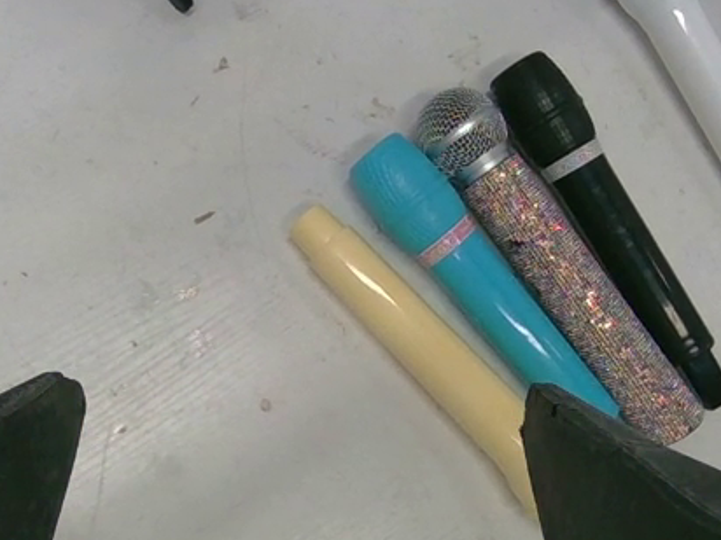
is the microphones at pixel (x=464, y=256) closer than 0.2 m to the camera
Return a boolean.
False

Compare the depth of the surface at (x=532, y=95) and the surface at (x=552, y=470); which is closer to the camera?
The surface at (x=552, y=470).

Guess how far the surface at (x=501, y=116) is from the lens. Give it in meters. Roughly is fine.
0.43 m.

